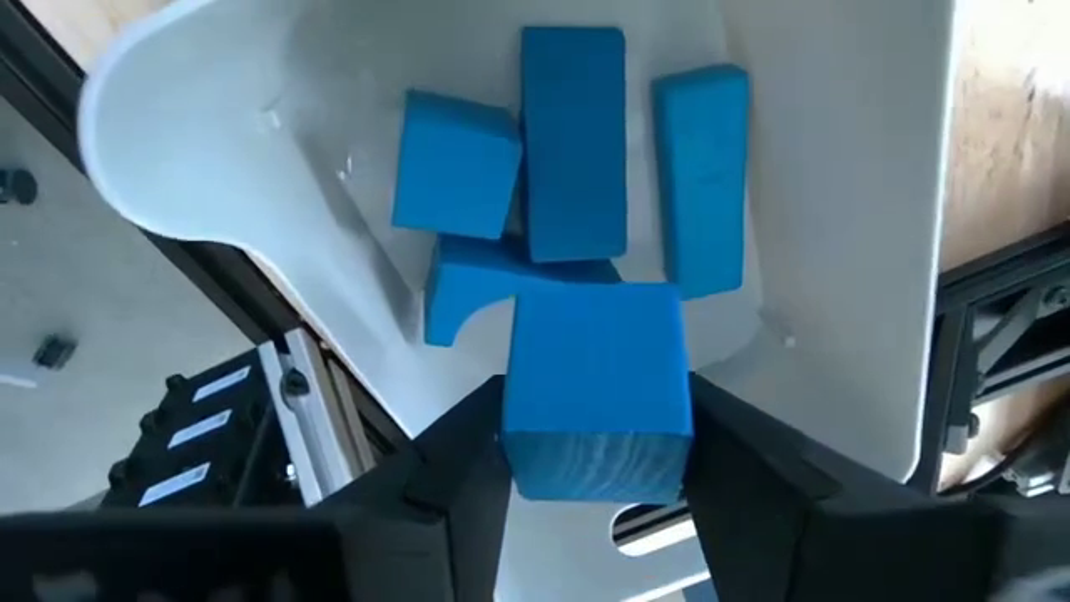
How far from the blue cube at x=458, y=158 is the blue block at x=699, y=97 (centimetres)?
7.1
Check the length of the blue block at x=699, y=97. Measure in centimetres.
7.3
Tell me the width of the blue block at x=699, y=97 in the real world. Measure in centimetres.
2.6
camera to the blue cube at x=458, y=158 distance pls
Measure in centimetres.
13.7
